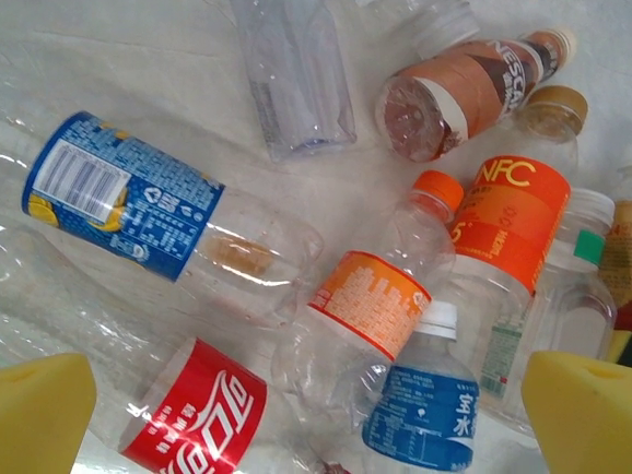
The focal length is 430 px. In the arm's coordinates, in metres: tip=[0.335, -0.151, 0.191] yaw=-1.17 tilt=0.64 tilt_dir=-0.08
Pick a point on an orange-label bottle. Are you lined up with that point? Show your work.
Orange-label bottle: pixel (367, 301)
Going straight down, the gripper lands at: (225, 311)
Offset right in the image ≈ 0.072 m
Offset up in the image ≈ 0.002 m
Image right, in the arm's axes = (cos(yaw), sin(yaw)) = (cos(-1.17), sin(-1.17)) = (0.390, -0.921)
Image up, in the arm's axes = (-sin(yaw), cos(yaw)) = (0.921, 0.390)
Move = offset right × image right + offset up × image up = 0.072 × (0.390, -0.921) + 0.002 × (0.921, 0.390) = (0.030, -0.066) m
Goal = tip + move = (0.335, -0.151) + (0.030, -0.066) = (0.365, -0.217) m
Distance to move = √(0.030² + (-0.066)²) = 0.072 m
Lined up (within 0.02 m)? 0.072 ≥ 0.02, so no
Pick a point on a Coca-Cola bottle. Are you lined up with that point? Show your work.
Coca-Cola bottle: pixel (196, 414)
Going straight down, the gripper lands at: (225, 311)
Offset right in the image ≈ -0.015 m
Offset up in the image ≈ -0.043 m
Image right, in the arm's axes = (cos(yaw), sin(yaw)) = (cos(-1.17), sin(-1.17)) = (0.390, -0.921)
Image up, in the arm's axes = (-sin(yaw), cos(yaw)) = (0.921, 0.390)
Move = offset right × image right + offset up × image up = -0.015 × (0.390, -0.921) + (-0.043) × (0.921, 0.390) = (-0.045, -0.003) m
Goal = tip + move = (0.335, -0.151) + (-0.045, -0.003) = (0.290, -0.154) m
Distance to move = √((-0.045)² + (-0.003)²) = 0.045 m
Lined up (within 0.02 m)? 0.045 ≥ 0.02, so no
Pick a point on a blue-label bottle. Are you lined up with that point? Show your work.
Blue-label bottle: pixel (126, 196)
Going straight down, the gripper lands at: (225, 311)
Offset right in the image ≈ -0.046 m
Offset up in the image ≈ 0.054 m
Image right, in the arm's axes = (cos(yaw), sin(yaw)) = (cos(-1.17), sin(-1.17)) = (0.390, -0.921)
Image up, in the arm's axes = (-sin(yaw), cos(yaw)) = (0.921, 0.390)
Move = offset right × image right + offset up × image up = -0.046 × (0.390, -0.921) + 0.054 × (0.921, 0.390) = (0.032, 0.063) m
Goal = tip + move = (0.335, -0.151) + (0.032, 0.063) = (0.367, -0.088) m
Distance to move = √(0.032² + 0.063²) = 0.071 m
Lined up (within 0.02 m)? 0.071 ≥ 0.02, so no
